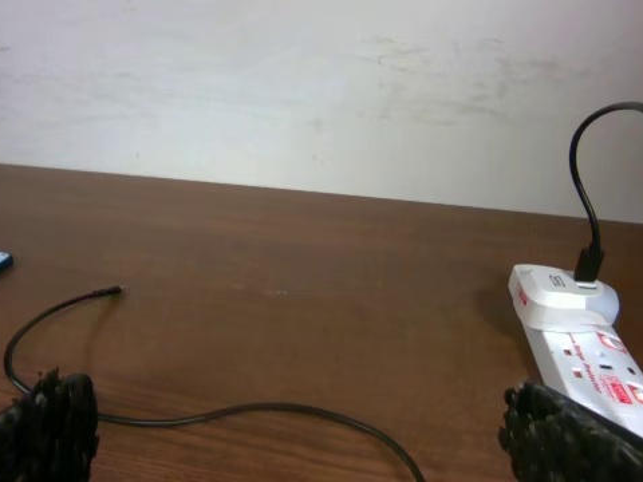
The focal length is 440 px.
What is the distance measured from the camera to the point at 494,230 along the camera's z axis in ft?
1.830

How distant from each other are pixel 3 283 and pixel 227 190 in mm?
300

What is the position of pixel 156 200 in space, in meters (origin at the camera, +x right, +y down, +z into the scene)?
(-0.226, -0.056, 0.585)

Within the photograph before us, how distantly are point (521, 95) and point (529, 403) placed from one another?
1.769ft

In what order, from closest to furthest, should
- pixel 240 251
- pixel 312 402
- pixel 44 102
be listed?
pixel 312 402, pixel 240 251, pixel 44 102

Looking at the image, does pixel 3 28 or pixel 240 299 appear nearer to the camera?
pixel 240 299

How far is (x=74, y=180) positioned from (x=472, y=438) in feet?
2.028

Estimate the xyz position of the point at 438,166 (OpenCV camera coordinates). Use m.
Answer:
(0.159, -0.101, 0.597)

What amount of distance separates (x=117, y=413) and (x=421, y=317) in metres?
0.256

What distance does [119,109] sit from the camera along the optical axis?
1.998 ft

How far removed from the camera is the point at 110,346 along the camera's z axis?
34.2 cm

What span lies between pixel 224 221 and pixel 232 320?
7.59 inches

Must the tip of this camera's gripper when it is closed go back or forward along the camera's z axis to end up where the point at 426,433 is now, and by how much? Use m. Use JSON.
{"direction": "forward", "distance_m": 0.195}

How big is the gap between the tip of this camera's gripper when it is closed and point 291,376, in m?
0.241

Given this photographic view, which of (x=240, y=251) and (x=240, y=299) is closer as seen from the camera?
(x=240, y=299)

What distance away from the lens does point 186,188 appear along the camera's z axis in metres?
0.627

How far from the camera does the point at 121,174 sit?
65.5cm

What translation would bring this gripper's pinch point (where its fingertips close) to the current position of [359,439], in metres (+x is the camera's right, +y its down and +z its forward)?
(0.028, 0.094, 0.187)

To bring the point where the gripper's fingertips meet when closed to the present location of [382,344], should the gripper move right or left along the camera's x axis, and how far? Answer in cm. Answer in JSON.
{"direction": "right", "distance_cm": 5.3}

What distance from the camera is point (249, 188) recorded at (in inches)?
25.16

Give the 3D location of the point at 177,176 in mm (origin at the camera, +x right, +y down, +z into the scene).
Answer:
(-218, -98, 649)

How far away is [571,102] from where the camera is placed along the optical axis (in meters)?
0.539

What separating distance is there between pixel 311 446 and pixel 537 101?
48.9 cm

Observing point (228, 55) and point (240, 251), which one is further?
point (228, 55)

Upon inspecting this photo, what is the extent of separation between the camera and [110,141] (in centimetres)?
63.4

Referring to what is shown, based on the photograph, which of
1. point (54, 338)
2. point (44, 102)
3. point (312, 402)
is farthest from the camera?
point (44, 102)

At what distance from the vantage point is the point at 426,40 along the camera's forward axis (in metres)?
0.525
